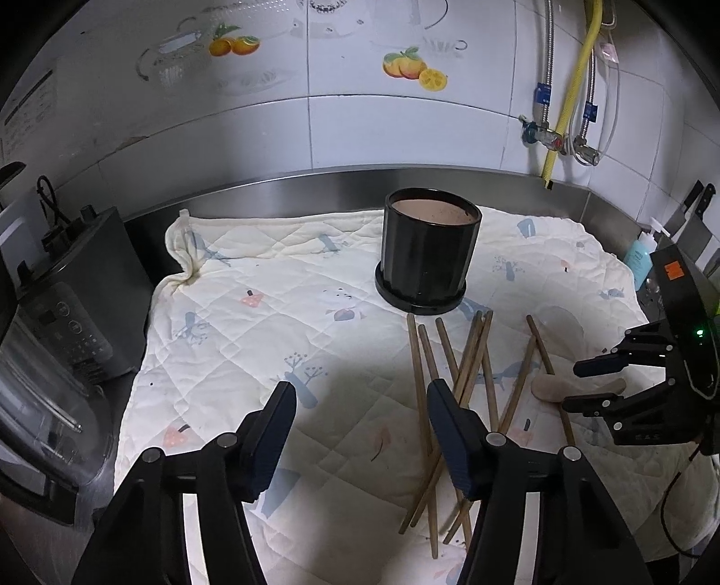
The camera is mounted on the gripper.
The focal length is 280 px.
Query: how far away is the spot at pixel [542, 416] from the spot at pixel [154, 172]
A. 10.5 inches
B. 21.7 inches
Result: B
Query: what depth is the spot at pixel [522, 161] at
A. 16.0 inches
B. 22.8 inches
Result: A
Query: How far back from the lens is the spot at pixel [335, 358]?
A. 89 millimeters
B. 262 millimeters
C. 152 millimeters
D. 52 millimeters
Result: B
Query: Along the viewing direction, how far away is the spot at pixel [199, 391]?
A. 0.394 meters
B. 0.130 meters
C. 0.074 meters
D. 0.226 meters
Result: D
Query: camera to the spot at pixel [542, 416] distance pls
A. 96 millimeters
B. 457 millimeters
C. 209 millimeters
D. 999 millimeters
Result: C
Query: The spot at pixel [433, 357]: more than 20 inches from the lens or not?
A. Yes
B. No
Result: B
